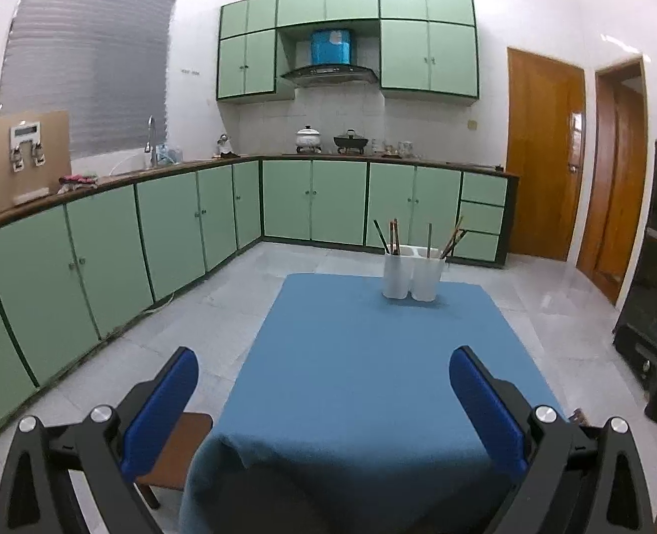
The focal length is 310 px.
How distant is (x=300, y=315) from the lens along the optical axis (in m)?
0.70

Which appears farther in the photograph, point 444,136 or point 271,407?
point 444,136

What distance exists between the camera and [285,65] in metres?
2.40

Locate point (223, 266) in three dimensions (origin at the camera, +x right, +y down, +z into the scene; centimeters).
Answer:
(-78.9, -0.4, 222.2)

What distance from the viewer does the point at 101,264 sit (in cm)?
117.1

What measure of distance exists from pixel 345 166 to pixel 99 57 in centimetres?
204.6

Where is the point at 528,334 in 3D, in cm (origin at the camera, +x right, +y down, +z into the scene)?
(112.0, 37.7, 142.8)

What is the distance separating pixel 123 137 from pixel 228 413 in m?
2.07

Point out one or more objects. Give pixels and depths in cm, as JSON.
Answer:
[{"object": "blue-covered worktop", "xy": [363, 389], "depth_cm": 48.4}]

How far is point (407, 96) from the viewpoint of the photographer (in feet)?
7.54

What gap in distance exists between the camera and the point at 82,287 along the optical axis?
1065mm

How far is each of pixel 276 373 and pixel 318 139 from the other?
2.43 metres

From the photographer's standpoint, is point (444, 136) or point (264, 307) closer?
point (264, 307)

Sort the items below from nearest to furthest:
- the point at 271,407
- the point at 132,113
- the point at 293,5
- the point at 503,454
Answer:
the point at 503,454, the point at 271,407, the point at 132,113, the point at 293,5

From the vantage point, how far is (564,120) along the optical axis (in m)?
2.02

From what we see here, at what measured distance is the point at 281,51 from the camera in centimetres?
225.4

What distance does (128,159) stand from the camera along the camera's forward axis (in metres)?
1.72

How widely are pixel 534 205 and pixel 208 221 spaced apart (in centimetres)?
284.9
